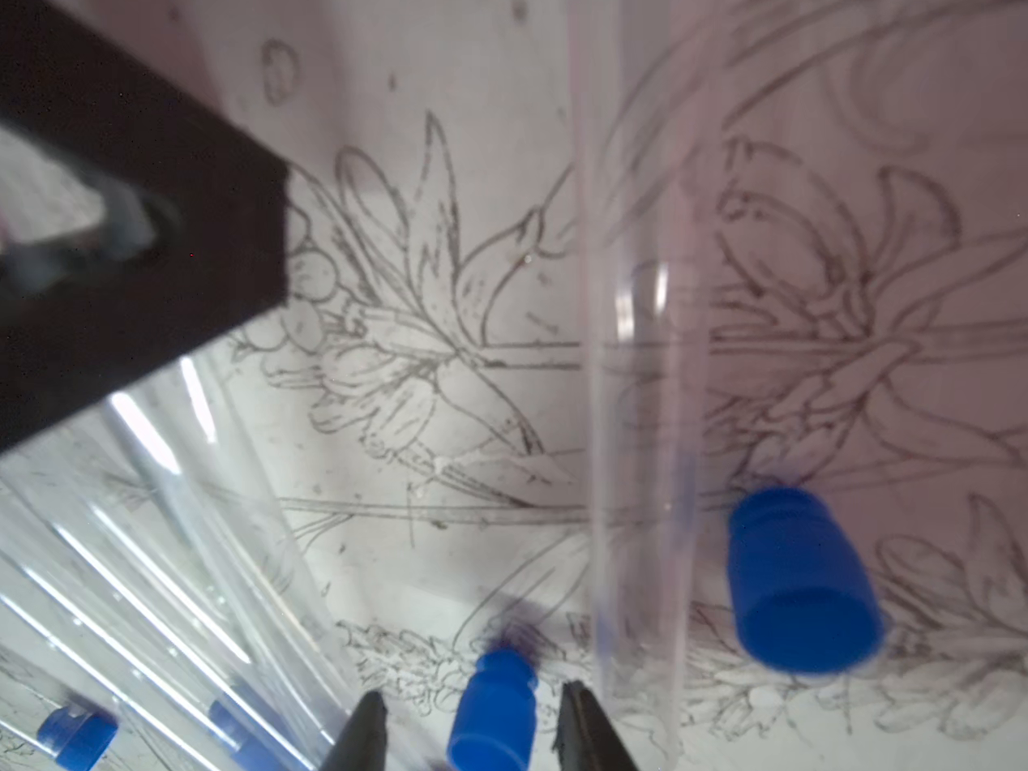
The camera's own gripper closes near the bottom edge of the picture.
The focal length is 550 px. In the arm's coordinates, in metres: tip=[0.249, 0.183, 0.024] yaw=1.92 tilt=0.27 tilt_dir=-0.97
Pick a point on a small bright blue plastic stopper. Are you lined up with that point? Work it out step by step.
Small bright blue plastic stopper: pixel (488, 720)
Going straight down, the gripper lands at: (480, 717)
Error right in the image: about 0.001 m
Error up in the image: about 0.000 m
Image right, in the arm's axes = (cos(yaw), sin(yaw)) = (cos(1.92), sin(1.92)) = (-0.342, 0.940)
Image up, in the arm's axes = (-sin(yaw), cos(yaw)) = (-0.940, -0.342)
Move = error right * image right + error up * image up = 0.001 * (-0.342, 0.940) + 0.000 * (-0.940, -0.342) = (0.000, 0.001) m
Target = tip + move = (0.249, 0.183) + (0.000, 0.001) = (0.249, 0.184) m
Length of the move = sqrt(0.000^2 + 0.001^2) = 0.001 m
Lined up (within 0.02 m)? 0.001 < 0.02, so yes
